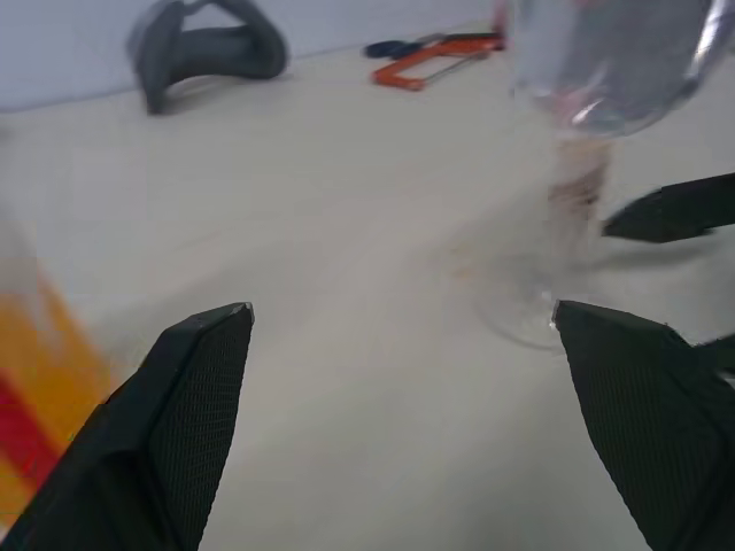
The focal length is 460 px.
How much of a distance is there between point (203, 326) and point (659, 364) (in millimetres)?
73

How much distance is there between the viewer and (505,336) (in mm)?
218

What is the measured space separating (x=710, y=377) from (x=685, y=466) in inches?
0.52

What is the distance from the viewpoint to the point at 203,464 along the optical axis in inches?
2.79

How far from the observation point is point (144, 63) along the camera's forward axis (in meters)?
0.489

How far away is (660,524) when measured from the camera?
0.219 ft

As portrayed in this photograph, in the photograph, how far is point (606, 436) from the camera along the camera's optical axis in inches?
3.22

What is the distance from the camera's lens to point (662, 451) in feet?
0.220

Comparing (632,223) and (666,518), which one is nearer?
(666,518)

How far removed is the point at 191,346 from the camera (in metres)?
0.071

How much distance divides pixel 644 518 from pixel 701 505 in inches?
0.54

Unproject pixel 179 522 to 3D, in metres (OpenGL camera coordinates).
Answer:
(-0.028, -0.035, -0.064)

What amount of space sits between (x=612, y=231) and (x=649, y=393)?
16.8cm

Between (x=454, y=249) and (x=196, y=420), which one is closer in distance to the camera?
(x=196, y=420)

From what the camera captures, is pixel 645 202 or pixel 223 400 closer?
pixel 223 400

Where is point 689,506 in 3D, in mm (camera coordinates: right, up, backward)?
(43, -31, -61)

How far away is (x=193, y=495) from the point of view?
6.7cm

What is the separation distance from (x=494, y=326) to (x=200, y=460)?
17.7cm

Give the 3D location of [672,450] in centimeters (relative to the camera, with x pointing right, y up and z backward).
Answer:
(4.3, -2.5, -6.5)

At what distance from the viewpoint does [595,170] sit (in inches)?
7.86
